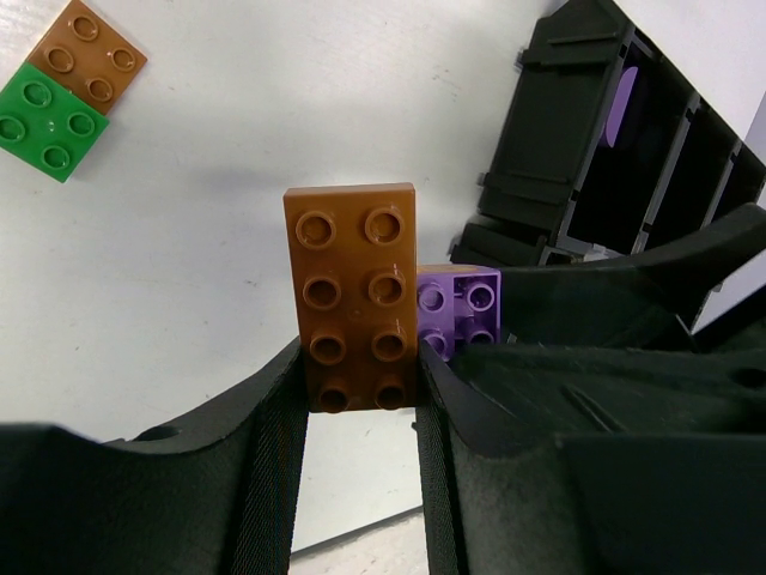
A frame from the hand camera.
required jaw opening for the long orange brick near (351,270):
3.2 cm.
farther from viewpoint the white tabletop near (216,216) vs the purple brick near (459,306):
The white tabletop.
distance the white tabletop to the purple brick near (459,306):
15.4 cm.
